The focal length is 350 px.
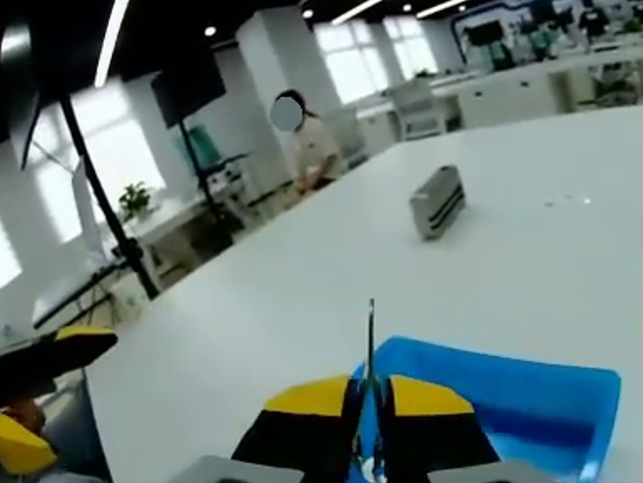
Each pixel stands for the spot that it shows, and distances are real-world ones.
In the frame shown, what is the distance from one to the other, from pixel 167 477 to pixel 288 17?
453.9cm

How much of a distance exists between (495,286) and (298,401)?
29.7cm

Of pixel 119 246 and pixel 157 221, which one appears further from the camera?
pixel 157 221

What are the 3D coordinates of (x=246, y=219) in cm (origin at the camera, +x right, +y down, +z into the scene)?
(-52.0, -14.3, 240.0)

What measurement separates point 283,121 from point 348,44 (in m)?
3.594

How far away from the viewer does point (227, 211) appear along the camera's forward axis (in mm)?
2356

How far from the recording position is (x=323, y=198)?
36.52 inches

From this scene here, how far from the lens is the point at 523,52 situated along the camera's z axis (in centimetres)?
409.4

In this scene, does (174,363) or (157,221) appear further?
(157,221)

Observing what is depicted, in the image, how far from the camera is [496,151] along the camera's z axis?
2.306 feet

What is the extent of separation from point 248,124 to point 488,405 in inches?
190.34

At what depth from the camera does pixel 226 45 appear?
4.350 meters

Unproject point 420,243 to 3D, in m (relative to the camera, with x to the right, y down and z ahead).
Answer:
(0.136, 0.004, 0.477)

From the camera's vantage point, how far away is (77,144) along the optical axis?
0.744 meters

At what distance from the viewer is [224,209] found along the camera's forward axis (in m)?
2.330

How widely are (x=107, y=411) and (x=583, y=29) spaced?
19.204 ft

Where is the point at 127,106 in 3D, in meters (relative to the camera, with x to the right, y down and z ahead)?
(-2.463, -1.585, 3.681)

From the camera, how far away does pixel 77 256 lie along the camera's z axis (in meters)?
3.335

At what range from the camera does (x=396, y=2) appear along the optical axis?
183.48 inches

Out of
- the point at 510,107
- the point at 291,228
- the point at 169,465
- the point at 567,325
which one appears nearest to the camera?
the point at 567,325

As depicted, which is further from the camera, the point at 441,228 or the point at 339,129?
the point at 339,129

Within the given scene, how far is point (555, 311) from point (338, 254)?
35.6cm

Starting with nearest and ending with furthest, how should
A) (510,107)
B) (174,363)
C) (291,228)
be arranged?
(174,363)
(291,228)
(510,107)
